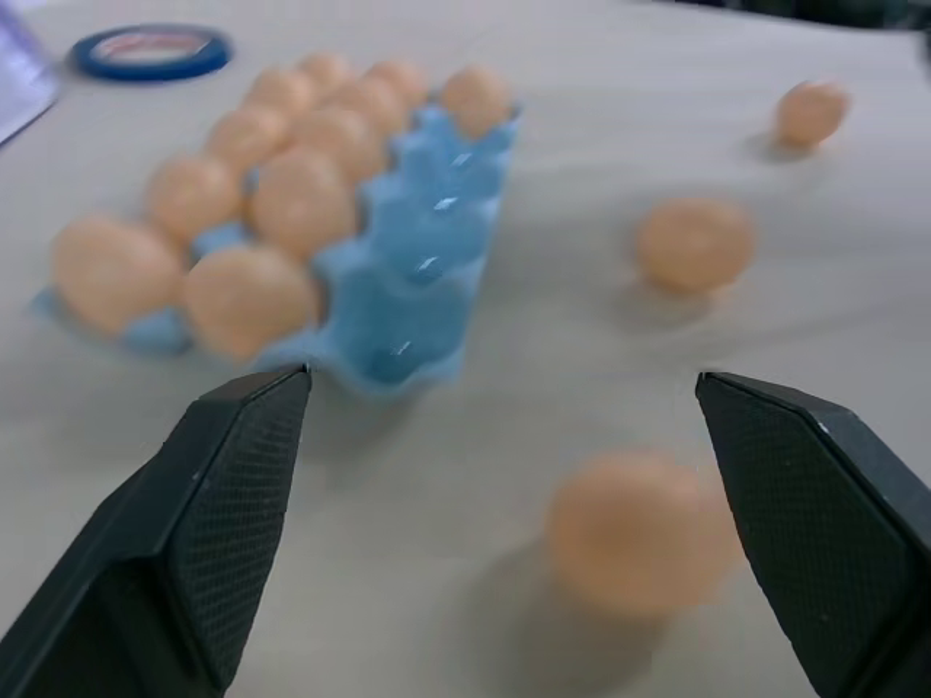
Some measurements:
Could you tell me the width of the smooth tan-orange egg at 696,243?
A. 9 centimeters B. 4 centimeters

B

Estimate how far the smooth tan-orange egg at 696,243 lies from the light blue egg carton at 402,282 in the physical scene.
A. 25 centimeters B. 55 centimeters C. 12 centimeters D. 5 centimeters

C

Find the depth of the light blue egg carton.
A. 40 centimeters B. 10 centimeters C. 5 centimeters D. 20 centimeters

D

